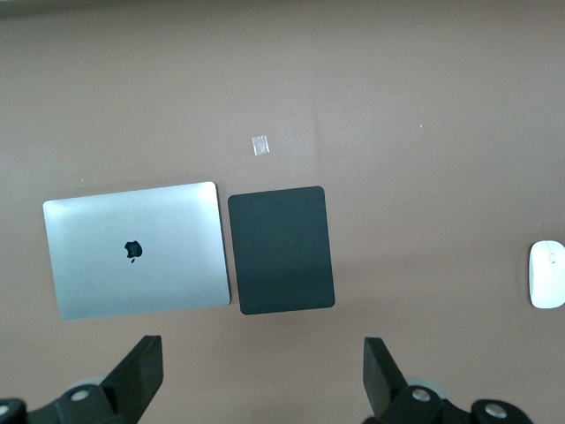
Along the viewing direction, how far away is the spot at [535, 322], in centimeters? Number only.
Answer: 56.8
Is the small pale tag at less than 30 cm from the camera? (yes/no)
Answer: No
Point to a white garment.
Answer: Can't see any white garment
So how far away from us is the spot at [380, 388] in this picture, in centimeters? Number only.
Answer: 12.0
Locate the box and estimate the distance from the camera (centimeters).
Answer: Can't see any box
